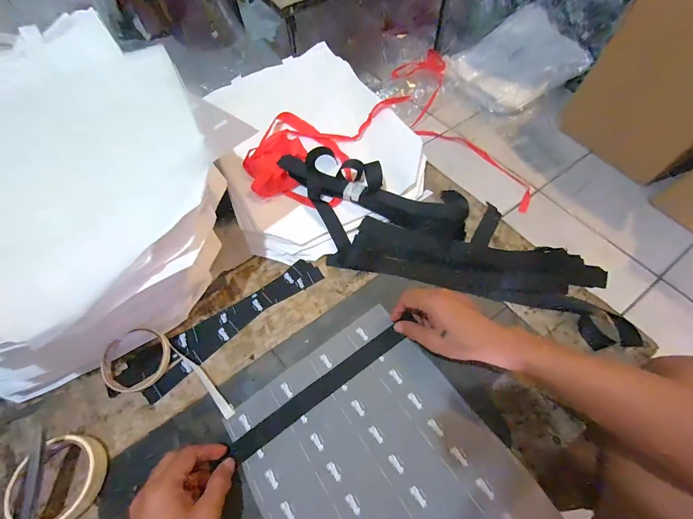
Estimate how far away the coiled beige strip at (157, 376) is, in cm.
40.8
